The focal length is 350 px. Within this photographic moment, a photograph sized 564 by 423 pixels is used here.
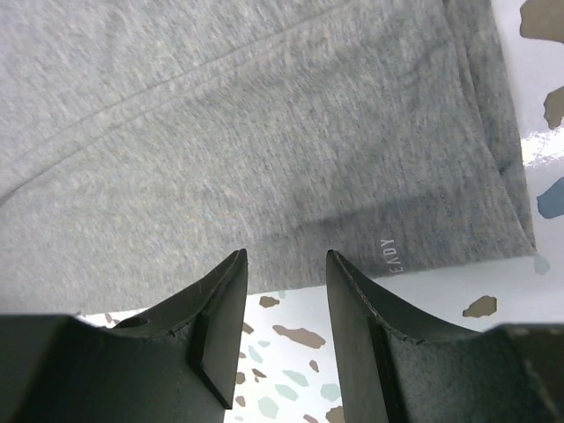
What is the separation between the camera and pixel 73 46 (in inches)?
7.07

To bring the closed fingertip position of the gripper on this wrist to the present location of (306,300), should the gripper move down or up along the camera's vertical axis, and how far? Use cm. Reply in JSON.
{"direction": "down", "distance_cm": 2.6}

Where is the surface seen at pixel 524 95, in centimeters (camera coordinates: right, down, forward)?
(7.6, -3.9, 11.0)

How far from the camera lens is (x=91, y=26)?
0.170 metres

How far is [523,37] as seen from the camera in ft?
0.344

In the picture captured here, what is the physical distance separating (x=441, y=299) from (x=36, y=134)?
0.838 ft

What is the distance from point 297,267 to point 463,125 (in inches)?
3.85

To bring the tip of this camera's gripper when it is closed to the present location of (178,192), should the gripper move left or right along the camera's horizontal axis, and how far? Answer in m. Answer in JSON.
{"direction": "left", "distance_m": 0.059}

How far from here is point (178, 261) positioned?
209 mm

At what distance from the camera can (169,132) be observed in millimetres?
175

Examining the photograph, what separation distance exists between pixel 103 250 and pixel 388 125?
207 millimetres

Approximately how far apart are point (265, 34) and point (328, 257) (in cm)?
9.6

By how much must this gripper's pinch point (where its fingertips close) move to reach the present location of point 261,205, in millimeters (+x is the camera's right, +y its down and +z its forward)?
(-12, -23, 20)

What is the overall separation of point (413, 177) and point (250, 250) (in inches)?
3.57

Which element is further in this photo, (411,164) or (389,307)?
(411,164)

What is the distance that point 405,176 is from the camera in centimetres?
13.6

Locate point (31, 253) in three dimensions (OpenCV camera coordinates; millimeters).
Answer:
(-213, 30, 283)

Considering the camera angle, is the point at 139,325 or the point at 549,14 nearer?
the point at 139,325

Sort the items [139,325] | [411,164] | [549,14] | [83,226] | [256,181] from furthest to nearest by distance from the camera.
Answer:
[83,226] → [256,181] → [411,164] → [549,14] → [139,325]

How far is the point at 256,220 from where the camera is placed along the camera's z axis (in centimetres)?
17.4

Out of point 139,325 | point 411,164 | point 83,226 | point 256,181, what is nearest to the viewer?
point 139,325

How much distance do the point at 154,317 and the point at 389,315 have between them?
0.174 feet

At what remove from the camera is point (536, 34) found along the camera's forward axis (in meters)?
0.104

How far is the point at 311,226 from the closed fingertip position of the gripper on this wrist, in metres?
0.022

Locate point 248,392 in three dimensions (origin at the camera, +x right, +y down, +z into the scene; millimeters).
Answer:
(-28, 119, 233)

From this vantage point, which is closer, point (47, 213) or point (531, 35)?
point (531, 35)

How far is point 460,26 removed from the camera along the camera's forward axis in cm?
11.0
